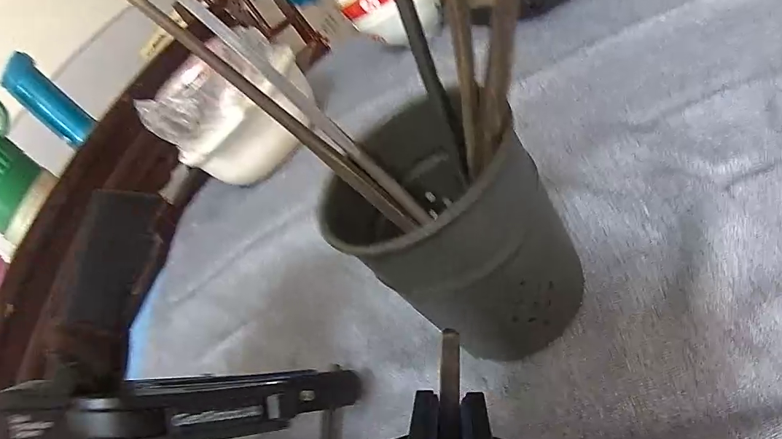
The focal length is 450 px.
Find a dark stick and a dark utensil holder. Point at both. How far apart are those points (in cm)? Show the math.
Dark stick: at (417, 40), depth ≈ 15.3 cm
Dark utensil holder: at (494, 270), depth ≈ 15.1 cm
Difference across the image ≈ 9.3 cm
Depth difference = 15.3 - 15.1 = 0.2 cm
Straight-line distance = sqrt(difference across the image^2 + depth difference^2) = sqrt(9.3^2 + 0.2^2) = 9.3 cm
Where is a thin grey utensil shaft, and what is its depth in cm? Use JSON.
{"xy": [308, 139], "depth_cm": 16.1}
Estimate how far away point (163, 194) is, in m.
0.567
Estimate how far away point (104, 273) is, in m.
0.130
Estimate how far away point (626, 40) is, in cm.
27.9
